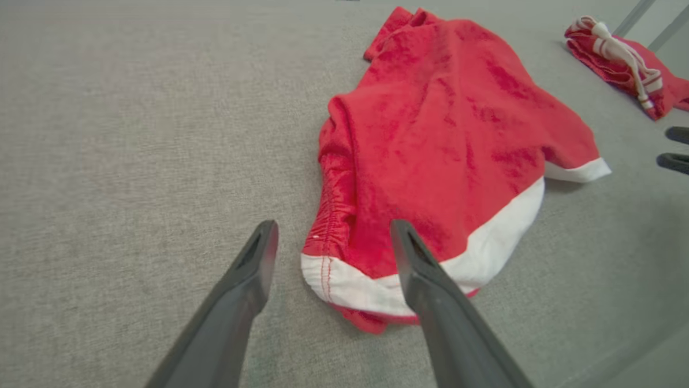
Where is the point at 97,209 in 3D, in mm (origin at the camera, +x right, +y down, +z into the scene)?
(-135, 8, 149)

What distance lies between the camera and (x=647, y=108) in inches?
13.81

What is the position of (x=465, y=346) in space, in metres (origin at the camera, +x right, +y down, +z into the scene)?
(0.026, 0.033, 0.059)

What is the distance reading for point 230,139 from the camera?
0.191m

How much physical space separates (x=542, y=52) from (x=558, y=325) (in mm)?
380

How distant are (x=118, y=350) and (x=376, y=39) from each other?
1.020 feet

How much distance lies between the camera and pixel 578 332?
0.171 metres

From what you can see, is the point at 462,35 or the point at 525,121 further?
the point at 462,35

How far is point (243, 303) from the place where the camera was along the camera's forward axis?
7.3cm

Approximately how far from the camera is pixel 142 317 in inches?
5.01

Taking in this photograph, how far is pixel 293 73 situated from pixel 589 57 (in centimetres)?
43.7

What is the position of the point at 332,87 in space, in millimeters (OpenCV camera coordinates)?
(-10, -90, 244)

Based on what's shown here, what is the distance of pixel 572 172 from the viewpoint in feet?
0.669

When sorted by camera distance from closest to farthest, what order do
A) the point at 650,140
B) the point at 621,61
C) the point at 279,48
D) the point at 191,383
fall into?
the point at 191,383
the point at 279,48
the point at 650,140
the point at 621,61

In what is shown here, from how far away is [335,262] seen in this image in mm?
135

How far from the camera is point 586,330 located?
17.2cm

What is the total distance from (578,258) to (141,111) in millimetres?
331

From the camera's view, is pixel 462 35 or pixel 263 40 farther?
pixel 263 40

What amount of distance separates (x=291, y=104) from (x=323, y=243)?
0.129 meters

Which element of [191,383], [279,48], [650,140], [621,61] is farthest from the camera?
[621,61]

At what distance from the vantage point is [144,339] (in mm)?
123

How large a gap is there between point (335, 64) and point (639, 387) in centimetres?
32.3

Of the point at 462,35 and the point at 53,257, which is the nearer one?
the point at 53,257
